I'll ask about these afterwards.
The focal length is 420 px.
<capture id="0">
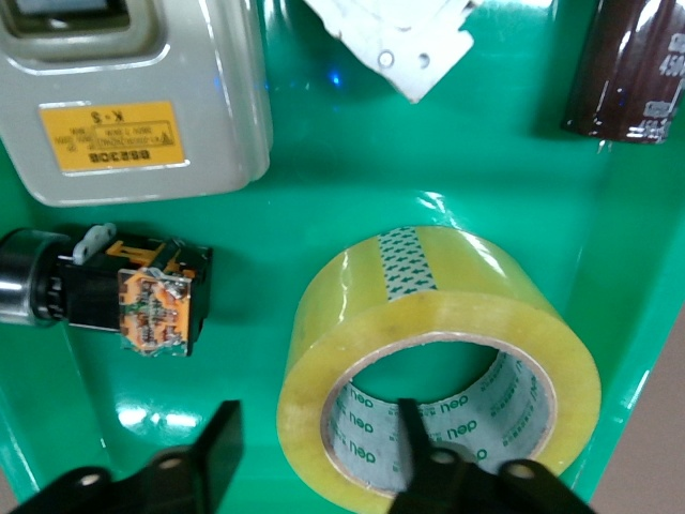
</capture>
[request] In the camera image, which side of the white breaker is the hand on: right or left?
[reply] right
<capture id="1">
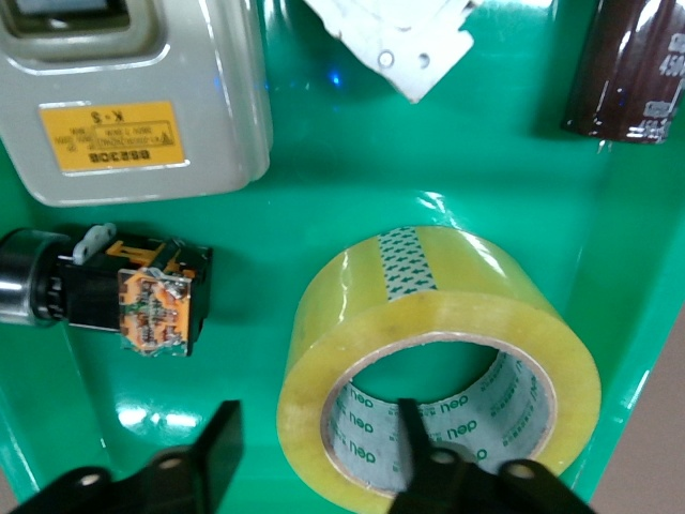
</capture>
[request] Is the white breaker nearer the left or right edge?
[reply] left
